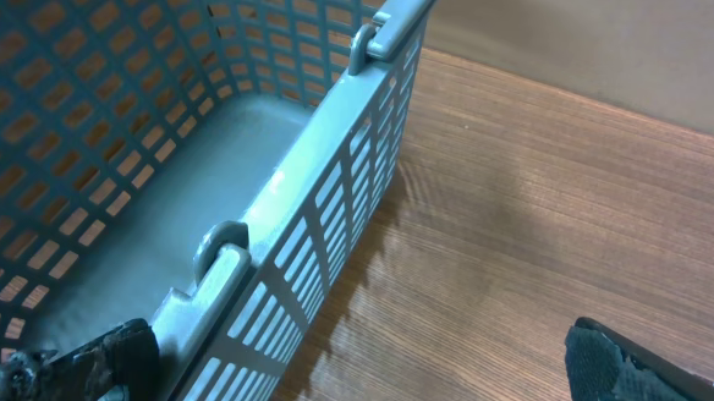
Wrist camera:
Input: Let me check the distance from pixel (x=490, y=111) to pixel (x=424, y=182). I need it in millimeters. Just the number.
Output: 135
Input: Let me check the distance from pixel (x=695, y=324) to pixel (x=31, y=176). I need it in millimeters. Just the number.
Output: 584
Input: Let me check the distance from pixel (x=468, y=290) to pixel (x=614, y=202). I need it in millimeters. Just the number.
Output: 192
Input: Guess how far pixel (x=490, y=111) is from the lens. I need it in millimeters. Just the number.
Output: 492
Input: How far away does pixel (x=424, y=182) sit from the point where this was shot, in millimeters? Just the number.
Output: 449
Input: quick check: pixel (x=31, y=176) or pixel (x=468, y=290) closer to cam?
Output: pixel (x=31, y=176)
